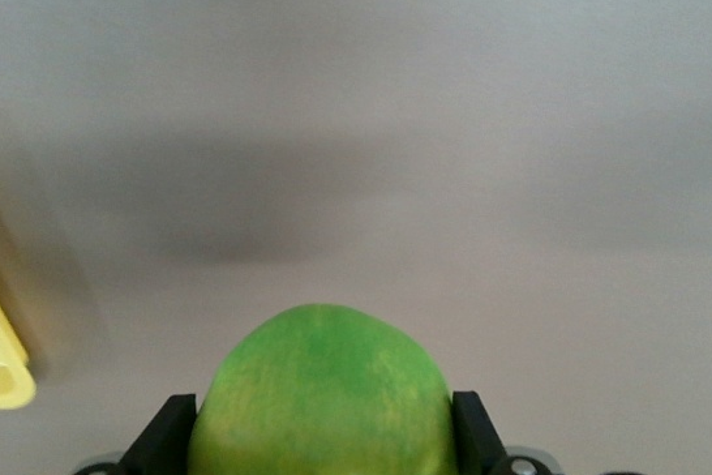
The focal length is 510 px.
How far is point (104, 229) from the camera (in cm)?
36.5
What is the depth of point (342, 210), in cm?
34.8
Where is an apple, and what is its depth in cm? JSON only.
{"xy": [324, 429], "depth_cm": 12.1}
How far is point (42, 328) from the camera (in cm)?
42.0
